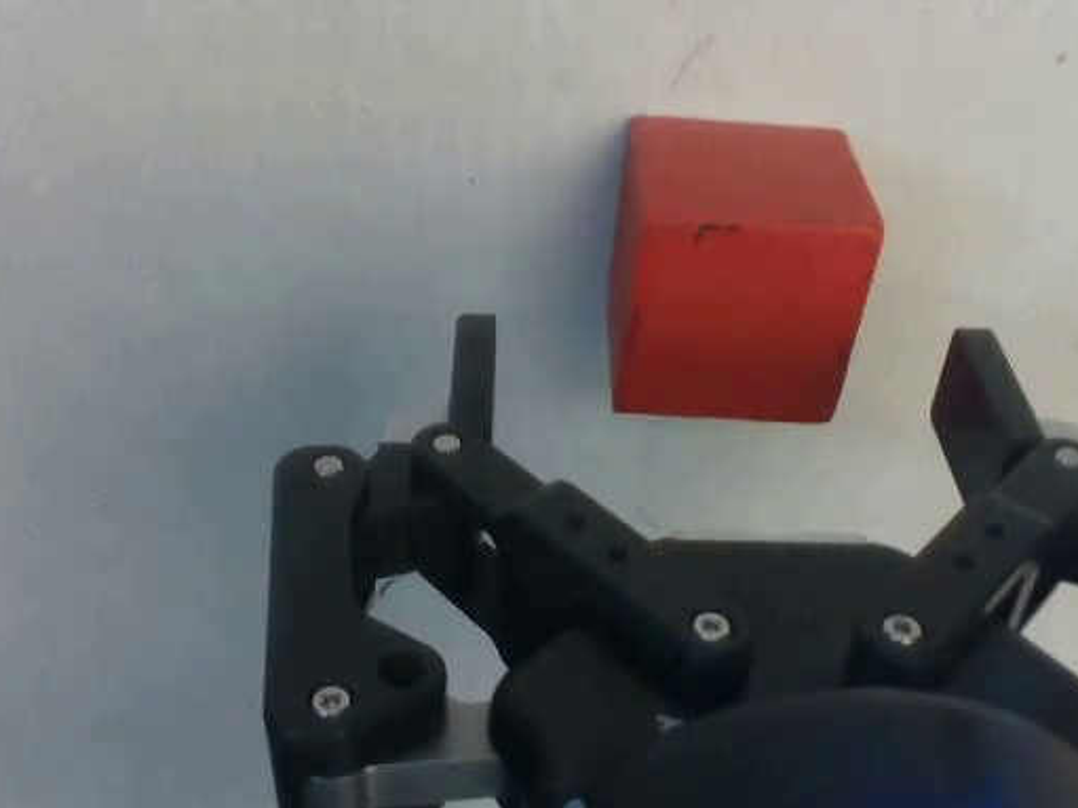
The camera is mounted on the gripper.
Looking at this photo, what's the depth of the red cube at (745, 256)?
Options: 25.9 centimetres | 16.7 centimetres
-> 25.9 centimetres
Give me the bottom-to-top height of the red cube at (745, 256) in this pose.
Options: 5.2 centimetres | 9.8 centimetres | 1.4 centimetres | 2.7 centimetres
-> 5.2 centimetres
